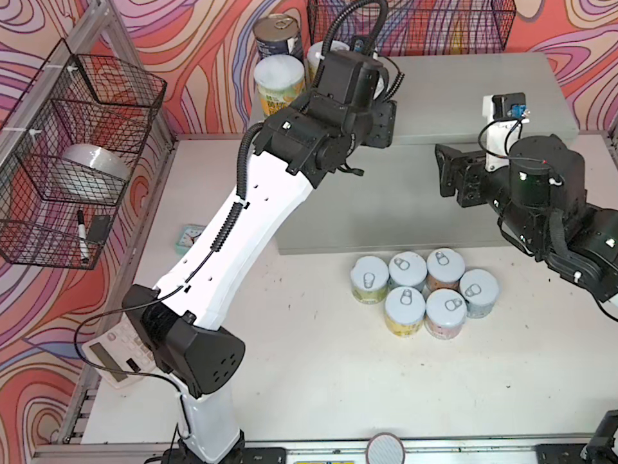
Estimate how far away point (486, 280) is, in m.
0.911
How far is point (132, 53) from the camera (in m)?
1.044
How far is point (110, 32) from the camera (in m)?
0.995
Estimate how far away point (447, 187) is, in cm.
60.5
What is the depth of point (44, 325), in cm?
80.6
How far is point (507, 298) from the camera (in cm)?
94.6
